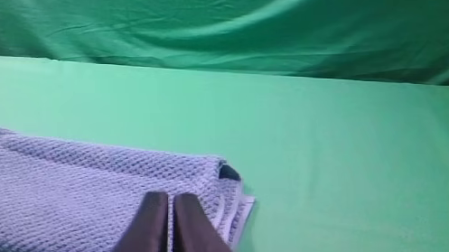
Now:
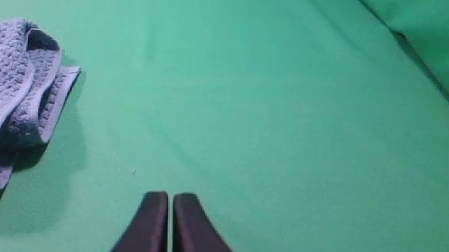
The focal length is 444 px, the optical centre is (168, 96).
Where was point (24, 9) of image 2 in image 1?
[214, 135]
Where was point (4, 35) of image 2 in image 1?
[204, 168]
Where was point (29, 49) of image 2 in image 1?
[219, 178]
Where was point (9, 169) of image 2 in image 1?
out of view
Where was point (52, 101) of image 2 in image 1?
[235, 226]
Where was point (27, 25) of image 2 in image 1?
[220, 162]
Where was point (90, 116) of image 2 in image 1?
[262, 243]
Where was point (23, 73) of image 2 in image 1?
[218, 204]
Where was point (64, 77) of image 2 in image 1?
[243, 206]
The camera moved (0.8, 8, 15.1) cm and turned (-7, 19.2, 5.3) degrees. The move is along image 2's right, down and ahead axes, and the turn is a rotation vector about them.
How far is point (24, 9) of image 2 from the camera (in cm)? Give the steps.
Match in image 1: (214, 135)
Lens distortion: small
Without the rotation = (214, 135) rotated by (7, -19.2, -5.3) degrees = (64, 83)
Shift in y = 83 − 9 = 74 px
Pixels from centre = 83 − 96 = -13 px
Depth = (focal length × move down − pixels from centre × move ahead) / shift = (444 × 8 − (-13) × 15.1) / 74 = (3552 − (-196.3)) / 74 = 3748.3 / 74 = 50.7 cm
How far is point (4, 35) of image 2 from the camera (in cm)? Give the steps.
Match in image 1: (204, 168)
Lens distortion: small
Without the rotation = (204, 168) rotated by (7, -19.2, -5.3) degrees = (57, 117)
Shift in y = 117 − 35 = 82 px
Pixels from centre = 117 − 96 = 21 px
Depth = (focal length × move down − pixels from centre × move ahead) / shift = (444 × 8 − 21 × 15.1) / 82 = (3552 − 317.1) / 82 = 3234.9 / 82 = 39.5 cm
